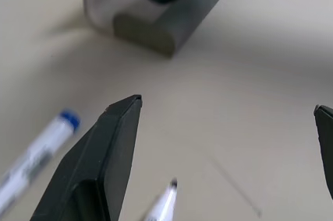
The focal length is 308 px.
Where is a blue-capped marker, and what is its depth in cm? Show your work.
Position in the image: (11, 180)
Endpoints: (0, 180), (19, 196)
Size in pixels = √((19 − 0)² + (196 − 180)²) = 25 px
Actual size ≈ 1.3 cm
Distance = focal length × actual size ÷ size in pixels = 308 × 1.3 ÷ 25 = 16.0 cm
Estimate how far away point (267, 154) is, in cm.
21.0
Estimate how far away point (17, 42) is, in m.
0.255
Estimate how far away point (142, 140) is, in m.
0.209
